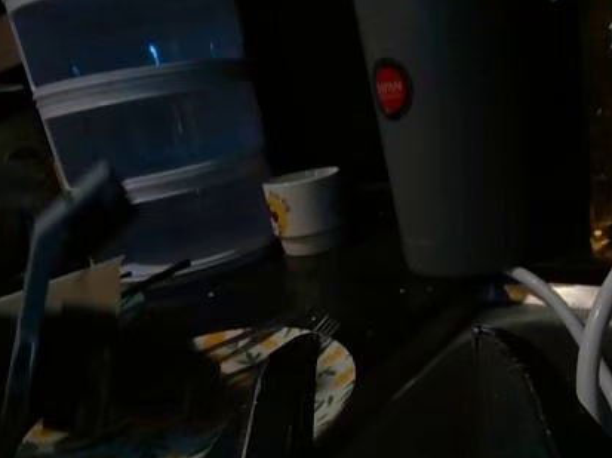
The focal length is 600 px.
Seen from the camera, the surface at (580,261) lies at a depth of 437 mm.
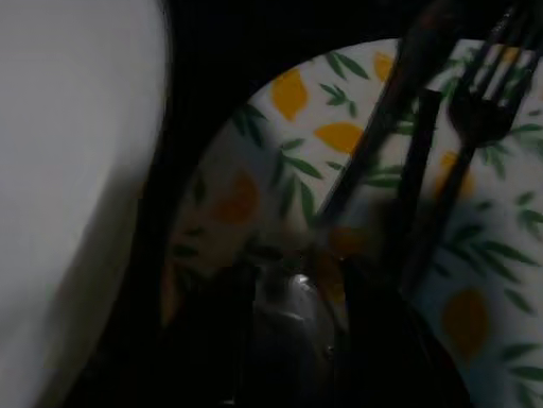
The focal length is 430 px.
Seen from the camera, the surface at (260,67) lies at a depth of 170 mm.
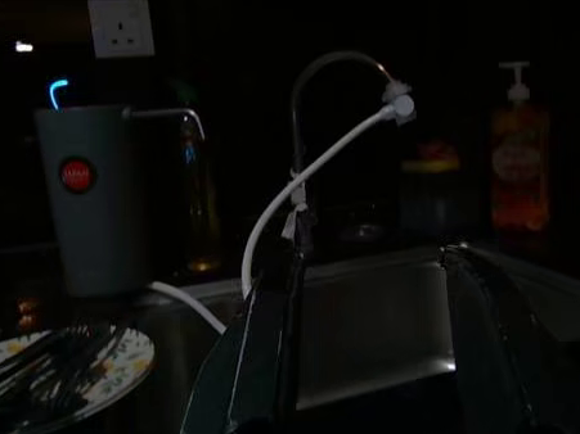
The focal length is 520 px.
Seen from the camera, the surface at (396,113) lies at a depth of 689 mm.
